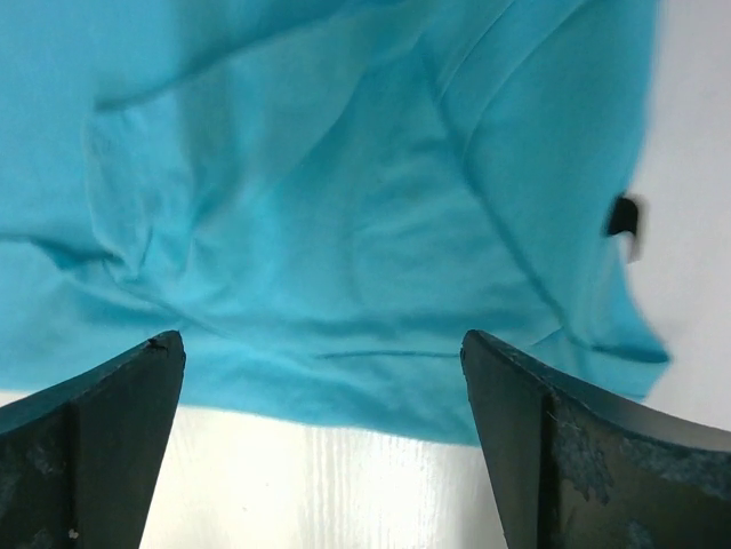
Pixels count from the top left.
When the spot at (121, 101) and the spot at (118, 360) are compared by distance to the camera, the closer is the spot at (118, 360).
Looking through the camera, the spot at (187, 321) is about 238 millimetres away.
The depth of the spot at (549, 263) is 212 millimetres.
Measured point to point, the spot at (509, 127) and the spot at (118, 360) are 157 millimetres apart.
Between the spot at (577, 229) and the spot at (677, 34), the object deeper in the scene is the spot at (577, 229).
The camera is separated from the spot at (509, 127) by 191 millimetres.
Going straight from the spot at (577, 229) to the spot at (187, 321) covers 181 millimetres.
